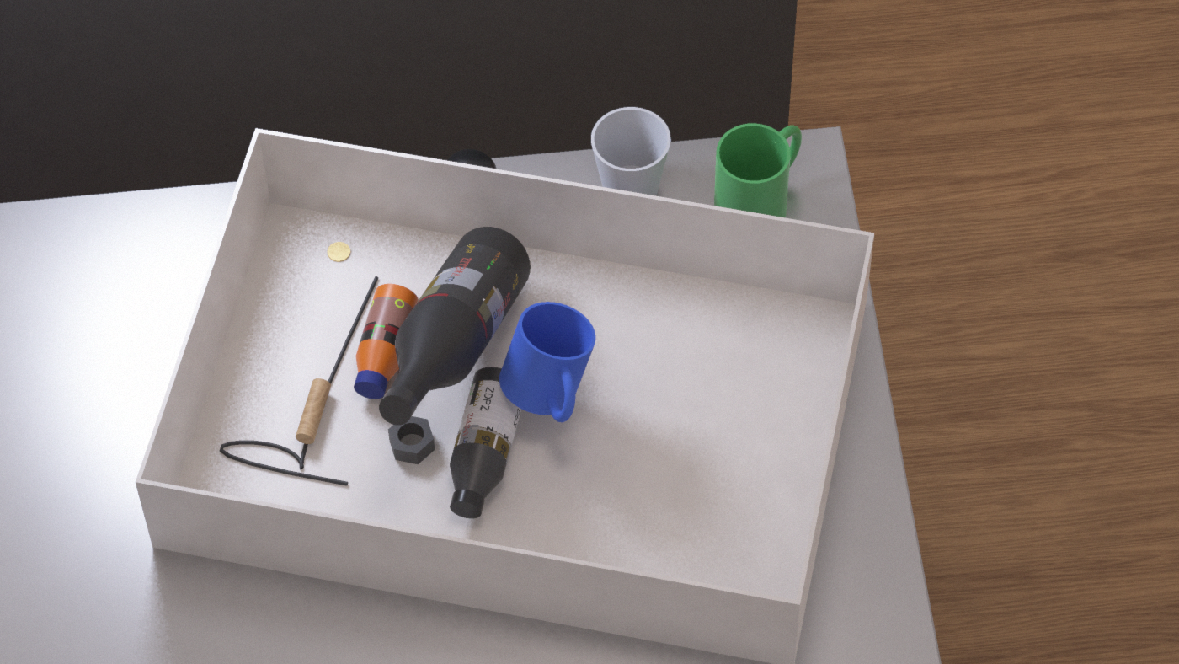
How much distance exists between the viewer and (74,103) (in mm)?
3423

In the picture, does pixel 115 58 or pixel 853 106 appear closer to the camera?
pixel 115 58

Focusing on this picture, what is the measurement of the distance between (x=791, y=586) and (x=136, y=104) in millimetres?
1067

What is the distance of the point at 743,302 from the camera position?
295.8 cm

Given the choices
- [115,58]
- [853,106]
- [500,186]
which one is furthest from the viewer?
[853,106]

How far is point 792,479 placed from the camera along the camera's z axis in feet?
9.349

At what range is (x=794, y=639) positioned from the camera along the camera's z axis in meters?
2.702

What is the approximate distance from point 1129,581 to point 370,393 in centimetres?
107.3

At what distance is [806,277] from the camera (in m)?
2.936

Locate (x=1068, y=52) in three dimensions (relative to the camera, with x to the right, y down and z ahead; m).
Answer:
(0.618, -0.360, 3.945)

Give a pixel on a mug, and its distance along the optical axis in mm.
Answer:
(547,359), 2779 mm

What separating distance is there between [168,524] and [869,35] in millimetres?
1510

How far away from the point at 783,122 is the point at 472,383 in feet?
2.793

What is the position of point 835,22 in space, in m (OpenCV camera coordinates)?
(0.320, -0.403, 3.976)

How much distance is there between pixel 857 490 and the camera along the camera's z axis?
284.5 cm

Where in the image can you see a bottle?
(482, 443)

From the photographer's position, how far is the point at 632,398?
2899 millimetres

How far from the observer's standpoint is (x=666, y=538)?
2817 millimetres
